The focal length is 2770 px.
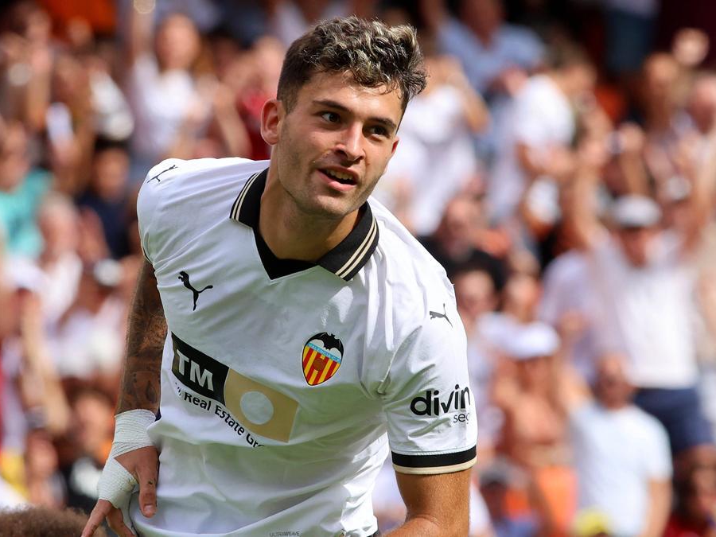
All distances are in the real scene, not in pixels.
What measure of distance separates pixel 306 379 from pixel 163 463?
3.25 feet

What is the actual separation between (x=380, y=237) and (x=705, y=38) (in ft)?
56.6

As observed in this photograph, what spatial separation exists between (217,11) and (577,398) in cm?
509

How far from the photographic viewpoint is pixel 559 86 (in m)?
23.2

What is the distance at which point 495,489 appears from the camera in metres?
17.8

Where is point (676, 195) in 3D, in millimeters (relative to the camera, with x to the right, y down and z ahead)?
(2391, -549, 20780)

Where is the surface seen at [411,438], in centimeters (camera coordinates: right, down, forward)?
(14, 46, 741)

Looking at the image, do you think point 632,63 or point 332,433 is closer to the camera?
point 332,433

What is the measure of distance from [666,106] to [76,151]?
5.73 meters

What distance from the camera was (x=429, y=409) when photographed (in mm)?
7396

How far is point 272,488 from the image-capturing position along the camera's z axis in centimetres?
786

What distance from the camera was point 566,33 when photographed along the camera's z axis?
2549cm

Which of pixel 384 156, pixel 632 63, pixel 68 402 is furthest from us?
pixel 632 63

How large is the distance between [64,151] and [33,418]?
8.31 feet

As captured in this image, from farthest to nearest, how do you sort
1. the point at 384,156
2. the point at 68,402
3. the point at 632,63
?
the point at 632,63 → the point at 68,402 → the point at 384,156

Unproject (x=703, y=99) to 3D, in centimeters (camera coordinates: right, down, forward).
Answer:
(275, -135, 2204)

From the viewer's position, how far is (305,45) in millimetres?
7343

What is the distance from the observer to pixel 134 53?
2034 centimetres

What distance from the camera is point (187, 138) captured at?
64.8ft

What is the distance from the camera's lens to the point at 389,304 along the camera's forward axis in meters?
7.44

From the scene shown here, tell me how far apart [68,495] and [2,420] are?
100 cm

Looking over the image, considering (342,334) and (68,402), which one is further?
(68,402)

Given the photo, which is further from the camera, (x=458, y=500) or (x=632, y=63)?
(x=632, y=63)
